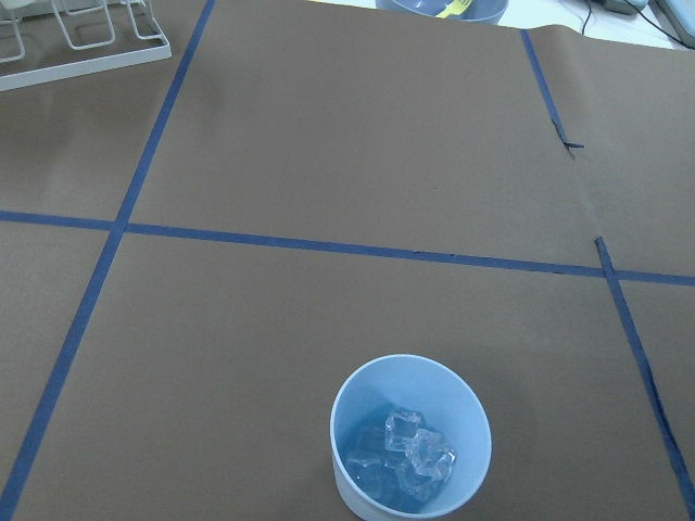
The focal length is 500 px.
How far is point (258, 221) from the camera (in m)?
0.41
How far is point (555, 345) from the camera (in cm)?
37.5
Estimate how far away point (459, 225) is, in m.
0.44
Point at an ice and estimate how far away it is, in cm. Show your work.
Position in the image: (404, 422)
Endpoints: (404, 409), (404, 450)
Apparent span = 450 − 409 = 41 px
Actual span ≈ 2.3 cm
Distance from the camera = focal length × actual span ÷ apparent span = 500 × 2.3 ÷ 41 = 28.0 cm
